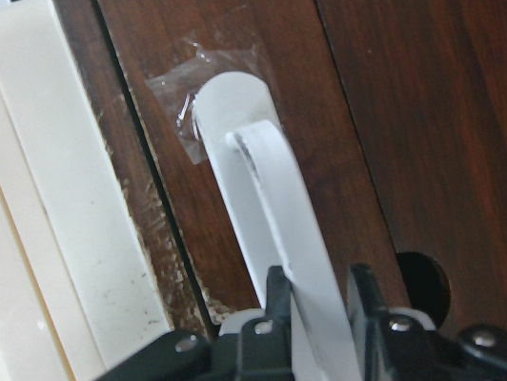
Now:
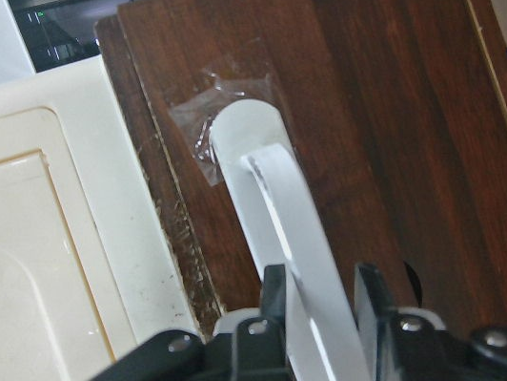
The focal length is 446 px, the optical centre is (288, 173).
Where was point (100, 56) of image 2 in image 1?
out of view
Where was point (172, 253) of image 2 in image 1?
[144, 247]
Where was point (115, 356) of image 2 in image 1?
[75, 373]
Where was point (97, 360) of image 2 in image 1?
[52, 378]
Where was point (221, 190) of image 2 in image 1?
[204, 169]
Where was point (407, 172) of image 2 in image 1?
[437, 147]
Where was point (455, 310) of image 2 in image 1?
[488, 315]
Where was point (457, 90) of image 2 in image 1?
[501, 46]
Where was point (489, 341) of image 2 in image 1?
on the gripper
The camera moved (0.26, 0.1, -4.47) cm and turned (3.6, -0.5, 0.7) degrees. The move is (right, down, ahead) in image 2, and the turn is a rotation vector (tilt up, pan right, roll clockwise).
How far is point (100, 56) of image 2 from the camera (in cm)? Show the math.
In image 1: out of view, so can't triangulate
Depth ≈ 21.3 cm
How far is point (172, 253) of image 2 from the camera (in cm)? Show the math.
In image 1: (144, 247)
Lens distortion: small
Without the rotation = (144, 247) rotated by (-3.6, 0.5, -0.7) degrees = (148, 278)
Shift in y = 278 − 253 = 25 px
Pixels from centre = 278 − 173 = 105 px
Depth = (focal length × move down − pixels from centre × move ahead) ÷ shift = (446 × 0.1 − 105 × (-4.47)) ÷ 25 = (44.6 − (-469.35)) ÷ 25 = 513.95 ÷ 25 = 20.6 cm
